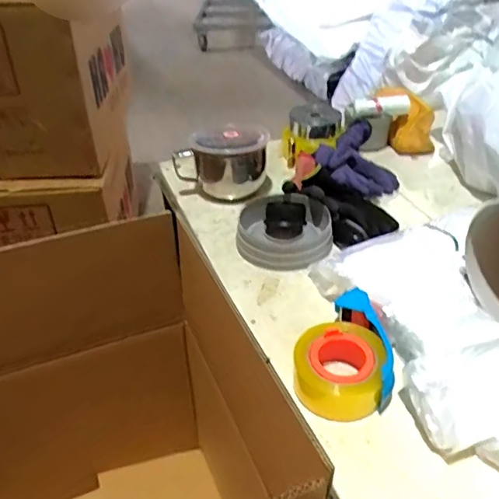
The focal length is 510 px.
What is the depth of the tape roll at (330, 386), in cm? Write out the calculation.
Edge pixels: (339, 321), (339, 422)
Physical span ≈ 11.9 cm
Span in the image = 422 − 321 = 101 px
Depth = focal length × physical span ÷ span in the image = 510 × 11.9 ÷ 101 = 60.1 cm
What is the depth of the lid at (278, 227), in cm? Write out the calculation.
Edge pixels: (235, 236), (332, 236)
Physical span ≈ 15.8 cm
Span in the image = 332 − 235 = 97 px
Depth = focal length × physical span ÷ span in the image = 510 × 15.8 ÷ 97 = 83.1 cm
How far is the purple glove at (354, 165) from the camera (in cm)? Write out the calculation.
Edge pixels: (354, 121), (390, 194)
Physical span ≈ 15.4 cm
Span in the image = √((390 − 354)² + (194 − 121)²) = 81 px
Depth = focal length × physical span ÷ span in the image = 510 × 15.4 ÷ 81 = 97.0 cm
